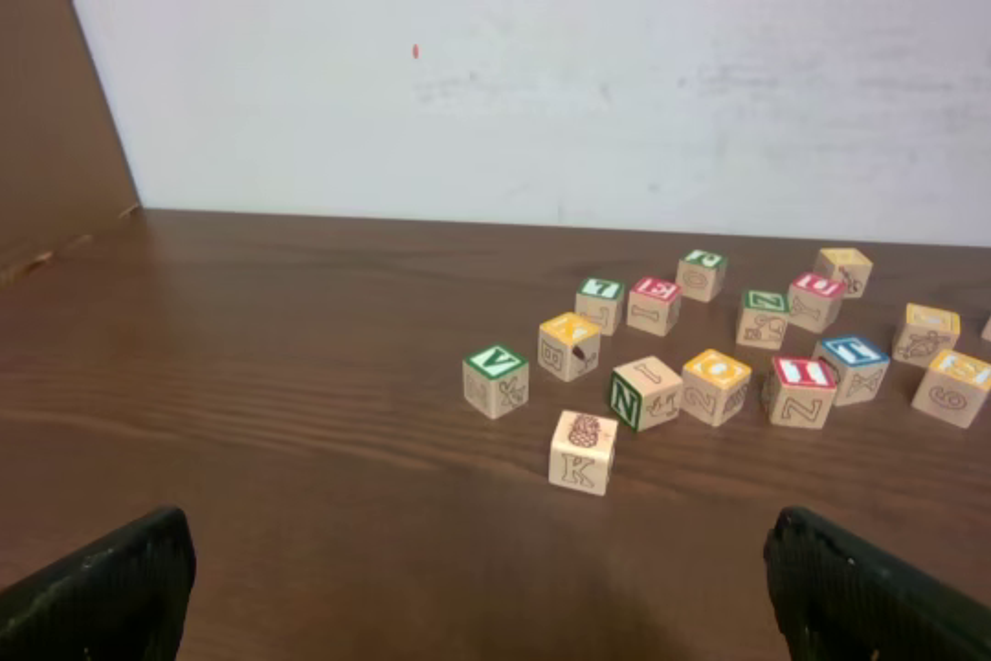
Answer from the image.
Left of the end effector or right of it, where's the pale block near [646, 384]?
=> right
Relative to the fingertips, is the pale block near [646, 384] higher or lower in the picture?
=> higher
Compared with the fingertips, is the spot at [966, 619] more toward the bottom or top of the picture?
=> bottom
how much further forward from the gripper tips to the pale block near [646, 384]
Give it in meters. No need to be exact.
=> 0.22
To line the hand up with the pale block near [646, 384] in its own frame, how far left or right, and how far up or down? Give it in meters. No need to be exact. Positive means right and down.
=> [0.10, 0.11]
